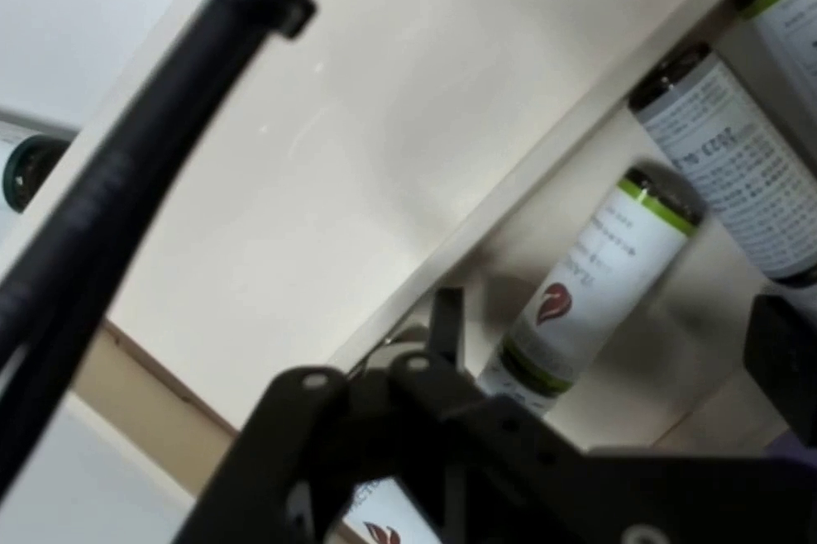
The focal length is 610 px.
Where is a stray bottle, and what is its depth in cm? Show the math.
Pixel: (643, 224)
Opposite edges: (551, 271), (619, 323)
Apparent span = √((619 − 551)² + (323 − 271)²) = 86 px
Real span ≈ 2.3 cm
Distance = focal length × real span ÷ apparent span = 610 × 2.3 ÷ 86 = 16.3 cm
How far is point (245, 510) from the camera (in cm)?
8.1
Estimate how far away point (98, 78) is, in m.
0.178
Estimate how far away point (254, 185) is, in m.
0.179
